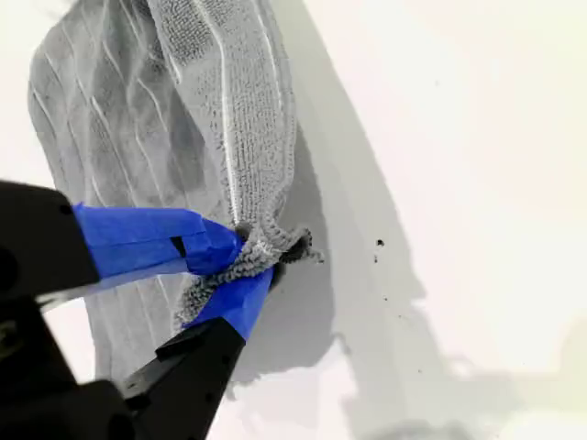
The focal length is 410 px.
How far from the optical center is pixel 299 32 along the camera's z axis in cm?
20.9

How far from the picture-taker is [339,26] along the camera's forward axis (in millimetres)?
199

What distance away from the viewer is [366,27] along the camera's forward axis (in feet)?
0.63

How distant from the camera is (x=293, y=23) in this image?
21.0 cm

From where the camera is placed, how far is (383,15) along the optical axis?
189 mm
